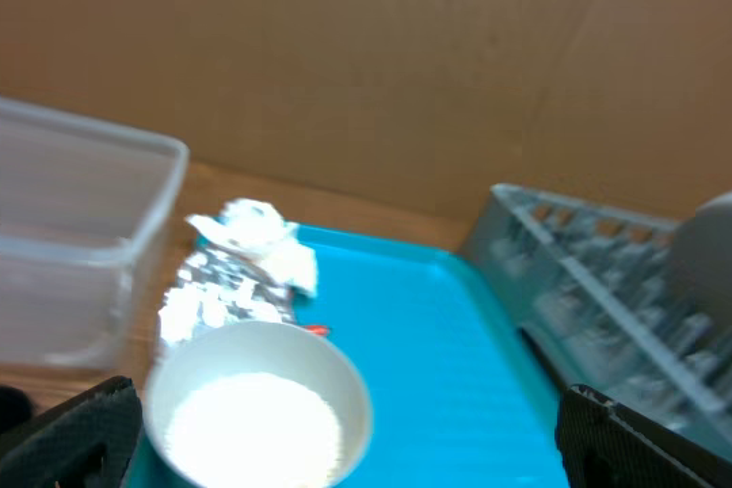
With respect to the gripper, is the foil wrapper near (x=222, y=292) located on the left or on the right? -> Left.
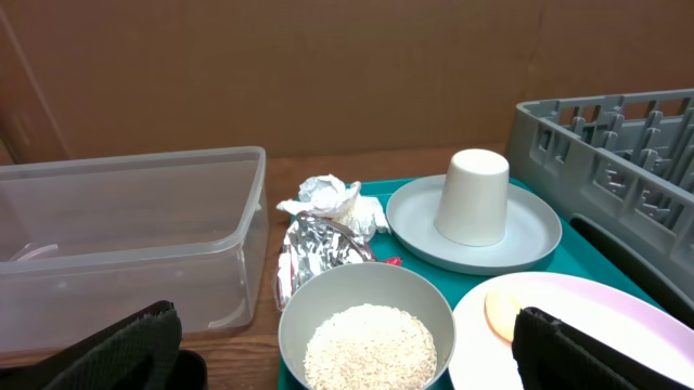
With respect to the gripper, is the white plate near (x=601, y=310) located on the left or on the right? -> Right.
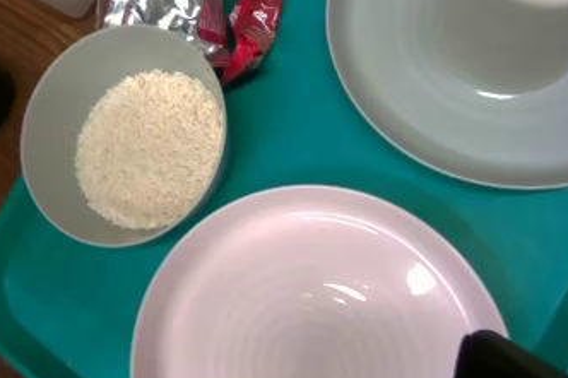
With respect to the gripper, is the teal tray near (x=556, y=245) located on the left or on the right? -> Right.
